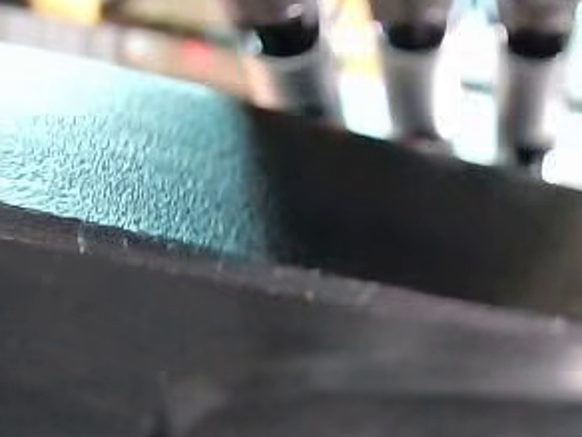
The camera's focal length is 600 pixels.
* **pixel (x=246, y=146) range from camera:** 0.084 metres.
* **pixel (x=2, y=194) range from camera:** 0.073 metres.
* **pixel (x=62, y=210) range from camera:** 0.072 metres.
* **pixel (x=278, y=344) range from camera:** 0.127 metres.
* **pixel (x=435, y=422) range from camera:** 0.148 metres.
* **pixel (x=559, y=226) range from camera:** 0.083 metres.
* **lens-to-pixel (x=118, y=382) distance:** 0.137 metres.
